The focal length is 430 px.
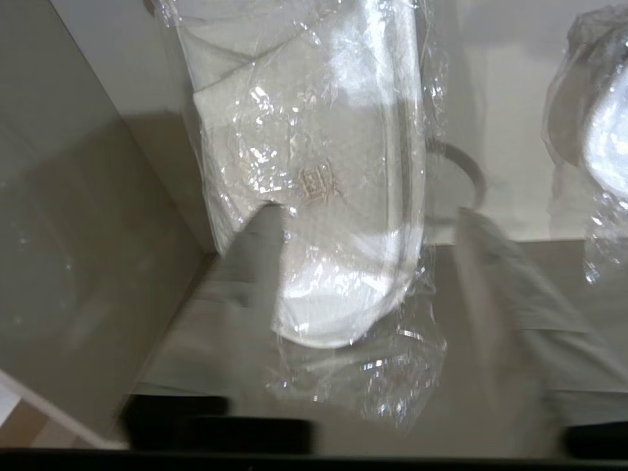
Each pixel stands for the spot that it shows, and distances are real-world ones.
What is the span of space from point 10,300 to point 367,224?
16.7cm

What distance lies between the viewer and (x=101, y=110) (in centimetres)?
26.0

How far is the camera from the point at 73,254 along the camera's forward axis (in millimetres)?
234

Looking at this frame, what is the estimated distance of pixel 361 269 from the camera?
0.197 m

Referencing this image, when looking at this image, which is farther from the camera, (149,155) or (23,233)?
(149,155)

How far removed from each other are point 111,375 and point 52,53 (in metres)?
0.180

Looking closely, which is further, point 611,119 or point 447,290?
point 447,290

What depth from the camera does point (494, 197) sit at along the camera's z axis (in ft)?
0.820

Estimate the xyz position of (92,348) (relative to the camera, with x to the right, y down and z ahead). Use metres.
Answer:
(-0.123, 0.063, 0.240)

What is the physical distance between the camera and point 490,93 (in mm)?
216

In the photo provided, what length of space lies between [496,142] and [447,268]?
0.078m

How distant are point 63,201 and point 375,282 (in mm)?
169

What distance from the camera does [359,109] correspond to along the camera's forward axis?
6.75 inches

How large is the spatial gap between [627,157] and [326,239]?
0.139m

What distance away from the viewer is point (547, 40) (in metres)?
0.194

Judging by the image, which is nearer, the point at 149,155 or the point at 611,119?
the point at 611,119

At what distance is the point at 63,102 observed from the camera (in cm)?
23.5

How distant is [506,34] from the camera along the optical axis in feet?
0.648

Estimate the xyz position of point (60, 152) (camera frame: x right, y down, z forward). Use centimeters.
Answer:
(-13.5, -4.4, 23.2)

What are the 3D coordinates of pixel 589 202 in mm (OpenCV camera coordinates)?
(155, -18, 233)

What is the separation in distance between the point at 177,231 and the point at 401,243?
190 millimetres
